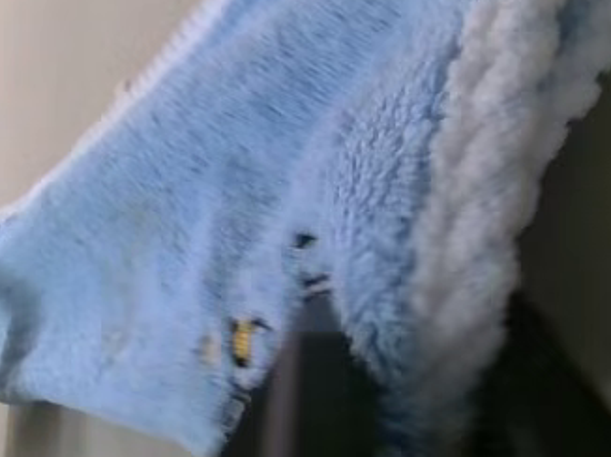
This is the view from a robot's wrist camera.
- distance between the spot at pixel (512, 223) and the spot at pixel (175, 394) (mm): 114
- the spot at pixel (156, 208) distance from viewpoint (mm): 193
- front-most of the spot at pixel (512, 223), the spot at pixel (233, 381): spot at pixel (512, 223)
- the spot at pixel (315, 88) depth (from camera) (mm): 134
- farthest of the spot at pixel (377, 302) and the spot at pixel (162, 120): spot at pixel (162, 120)
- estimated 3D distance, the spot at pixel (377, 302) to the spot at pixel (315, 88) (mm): 69
